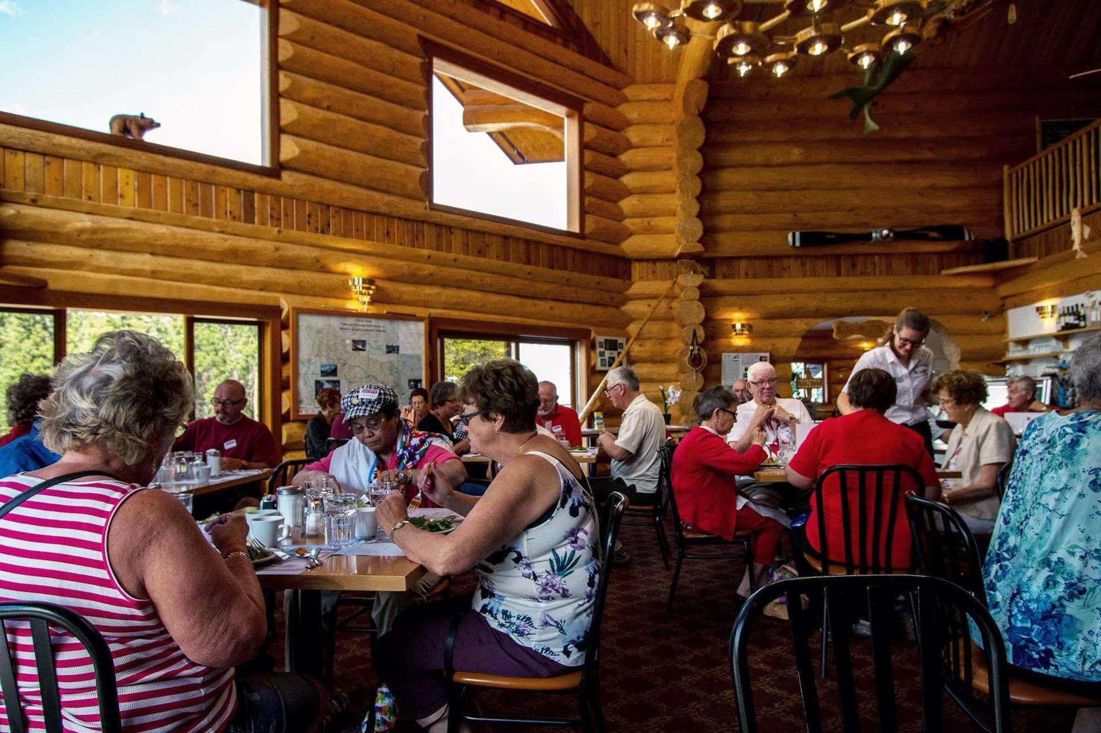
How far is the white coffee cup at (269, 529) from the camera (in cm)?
254.1
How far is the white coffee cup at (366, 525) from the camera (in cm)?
267.6
